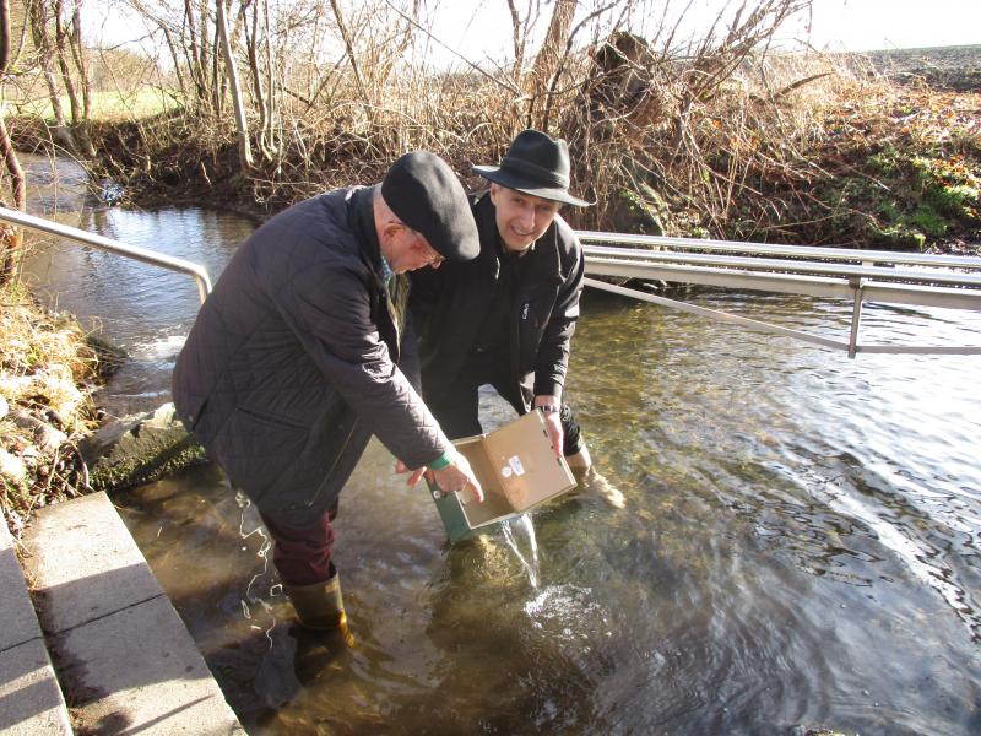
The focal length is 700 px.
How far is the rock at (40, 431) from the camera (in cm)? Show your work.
Edge pixels: (15, 414), (60, 446)
Physical size ≈ 29.5 cm
Apparent size = sqrt((60 - 15)^2 + (446 - 414)^2) = 55 px
Depth = focal length * physical size / apparent size = 700 * 29.5 / 55 = 375.5 cm
